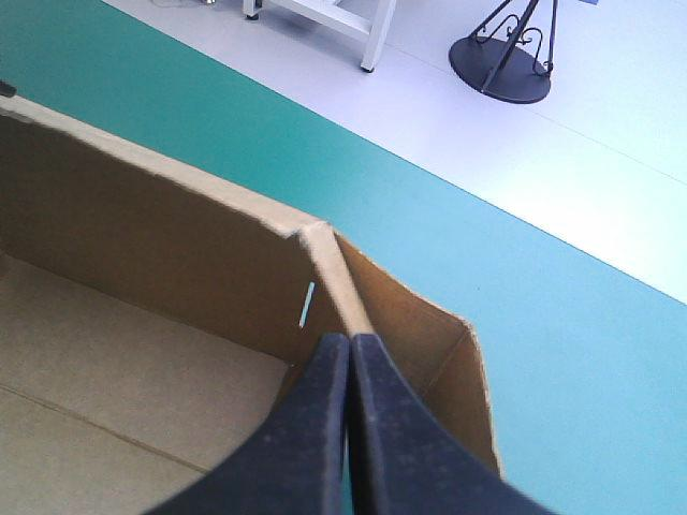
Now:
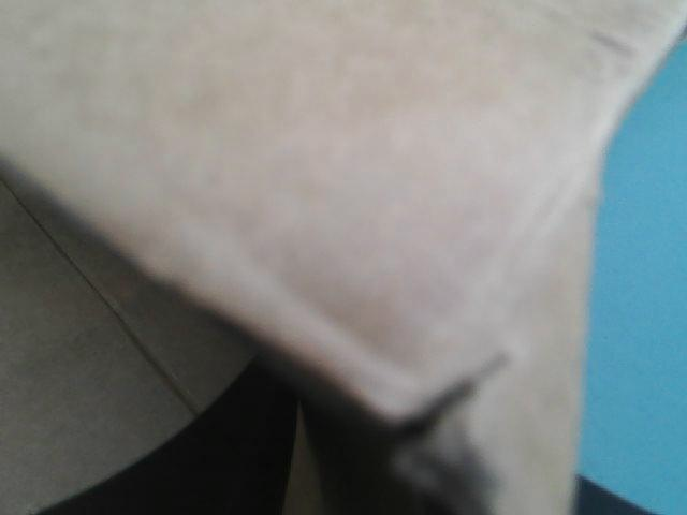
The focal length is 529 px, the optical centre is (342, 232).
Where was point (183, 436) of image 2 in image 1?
on the gripper
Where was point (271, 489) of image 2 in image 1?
on the gripper
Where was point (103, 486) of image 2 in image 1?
on the gripper
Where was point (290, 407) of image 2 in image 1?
on the gripper
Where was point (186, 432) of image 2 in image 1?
on the gripper
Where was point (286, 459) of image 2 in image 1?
on the gripper
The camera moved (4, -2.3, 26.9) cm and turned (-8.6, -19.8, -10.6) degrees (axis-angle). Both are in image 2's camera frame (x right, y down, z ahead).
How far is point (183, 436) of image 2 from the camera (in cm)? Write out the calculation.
Same point in image 1: it moves with the camera, so can't triangulate
Estimated depth ~ 7.8 cm
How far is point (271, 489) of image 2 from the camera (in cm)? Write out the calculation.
Same point in image 1: it moves with the camera, so can't triangulate
Estimated depth ~ 8.7 cm
